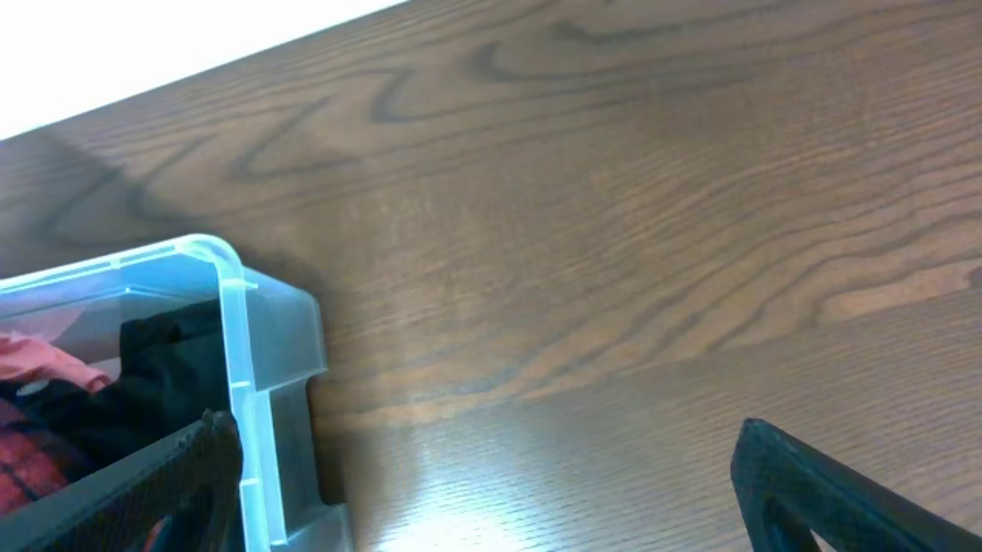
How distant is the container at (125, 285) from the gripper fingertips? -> 31.4 cm
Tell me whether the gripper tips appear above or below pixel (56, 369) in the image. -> below
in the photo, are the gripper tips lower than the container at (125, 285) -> yes
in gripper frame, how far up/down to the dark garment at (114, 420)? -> 18.0 cm down
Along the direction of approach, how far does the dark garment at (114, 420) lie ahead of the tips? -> 21.4 cm
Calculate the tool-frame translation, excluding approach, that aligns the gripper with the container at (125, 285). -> 22.9 cm left, 6.5 cm down
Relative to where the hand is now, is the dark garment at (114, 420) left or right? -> left
